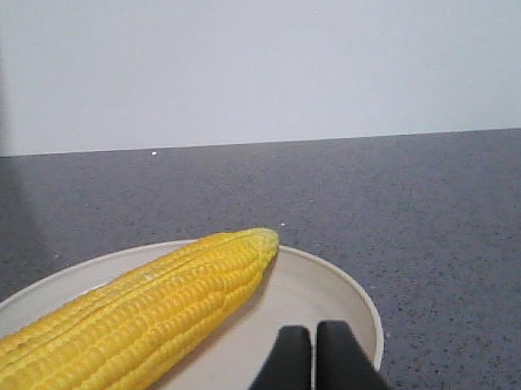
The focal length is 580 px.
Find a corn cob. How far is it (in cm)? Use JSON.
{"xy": [46, 384], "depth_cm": 21.5}
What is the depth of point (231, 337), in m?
0.292
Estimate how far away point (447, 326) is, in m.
0.307
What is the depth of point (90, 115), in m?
0.633
